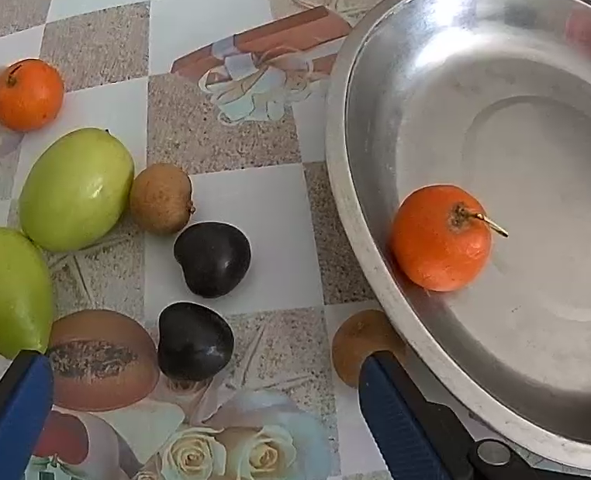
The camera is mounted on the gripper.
### Give the depth of the surface at <462, 263> relative to the camera.
150 millimetres

### Estimate the camera's range to the surface at <399, 3>.
193 millimetres

### Of the surface at <29, 422> and the surface at <584, 264>, which sits deeper in the scene?
The surface at <584, 264>

### What's the distance between the surface at <462, 263> and the surface at <34, 369>?
128 millimetres

### So how far away from us is the surface at <34, 369> in this picture?
89 millimetres

### Can you tell how far the surface at <476, 156> is from the camera?
197 millimetres

### Let me know the depth of the surface at <170, 476>.
142 millimetres

